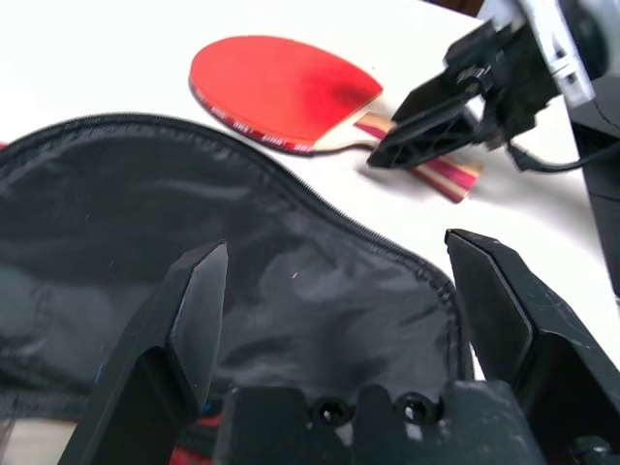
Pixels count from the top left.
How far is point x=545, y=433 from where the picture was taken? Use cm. 7.7 cm
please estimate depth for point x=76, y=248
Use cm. 19.1 cm
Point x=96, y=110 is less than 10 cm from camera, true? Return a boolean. false
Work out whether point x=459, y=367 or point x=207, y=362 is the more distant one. point x=459, y=367
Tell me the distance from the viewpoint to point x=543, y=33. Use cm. 23.0 cm
